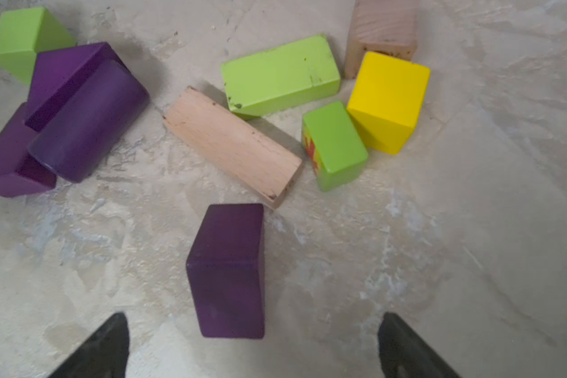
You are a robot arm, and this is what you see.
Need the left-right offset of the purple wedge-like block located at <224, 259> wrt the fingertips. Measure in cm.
1.3 centimetres to the left or so.
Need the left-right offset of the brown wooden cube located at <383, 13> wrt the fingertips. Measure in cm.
6.2 centimetres to the right or so.
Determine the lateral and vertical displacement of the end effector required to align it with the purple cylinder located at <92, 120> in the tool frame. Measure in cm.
Move the gripper 8.4 centimetres to the left and 3.7 centimetres up.
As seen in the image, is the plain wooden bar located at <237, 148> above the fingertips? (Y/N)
Y.
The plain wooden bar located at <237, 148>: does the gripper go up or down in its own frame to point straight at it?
Move up.
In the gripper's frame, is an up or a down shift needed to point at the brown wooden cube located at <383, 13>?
It's up in the gripper's frame.
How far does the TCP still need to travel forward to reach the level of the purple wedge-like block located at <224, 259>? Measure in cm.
That'd be 3.0 centimetres.
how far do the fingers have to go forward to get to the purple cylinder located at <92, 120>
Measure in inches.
3.3 inches from the fingertips.
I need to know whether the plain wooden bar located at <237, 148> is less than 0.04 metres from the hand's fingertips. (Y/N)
N
